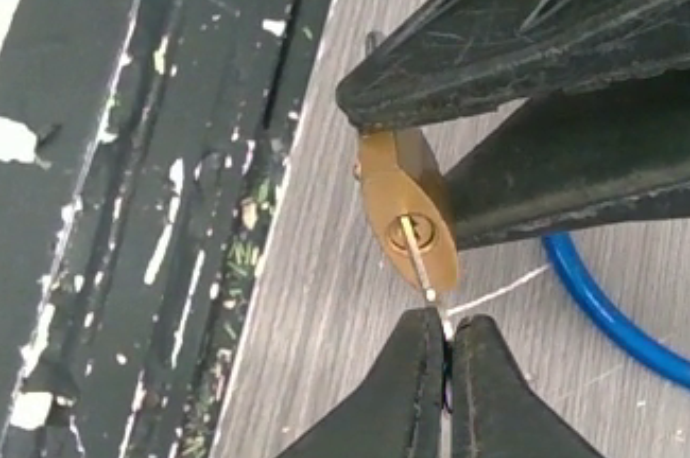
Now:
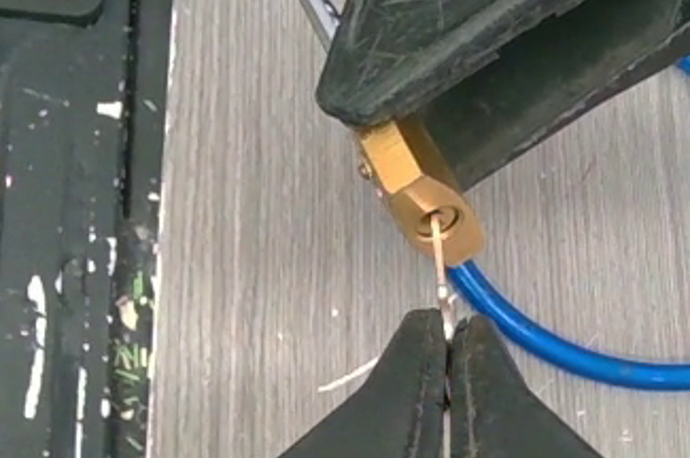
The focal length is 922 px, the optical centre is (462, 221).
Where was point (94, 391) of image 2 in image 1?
[207, 273]
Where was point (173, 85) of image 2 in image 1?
[332, 17]
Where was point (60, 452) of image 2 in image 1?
[167, 320]
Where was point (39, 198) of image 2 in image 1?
[196, 91]
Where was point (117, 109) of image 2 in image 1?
[280, 28]
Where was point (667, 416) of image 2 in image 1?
out of view
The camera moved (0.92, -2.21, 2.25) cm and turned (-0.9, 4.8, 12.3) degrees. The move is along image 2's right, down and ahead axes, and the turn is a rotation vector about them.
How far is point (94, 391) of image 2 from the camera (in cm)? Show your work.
Match in image 1: (207, 273)
Lens distortion: small
Without the rotation = (207, 273) rotated by (0.9, -4.8, -12.3) degrees = (139, 323)
Shift in y = 323 - 391 = -68 px
Pixels from centre = 323 - 221 = 102 px
Depth = (focal length * move down - pixels from centre * move ahead) / shift = (922 * (-2.21) - 102 * 2.25) / (-68) = (-2037.62 - 229.5) / (-68) = -2267.12 / (-68) = 33.3 cm
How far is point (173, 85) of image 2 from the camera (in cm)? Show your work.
Match in image 1: (332, 17)
Lens distortion: small
Without the rotation = (332, 17) rotated by (0.9, -4.8, -12.3) degrees = (209, 40)
Shift in y = 40 - 85 = -45 px
Pixels from centre = 40 - 221 = -181 px
Depth = (focal length * move down - pixels from centre * move ahead) / shift = (922 * (-2.21) - (-181) * 2.25) / (-45) = (-2037.62 - (-407.25)) / (-45) = -1630.37 / (-45) = 36.2 cm
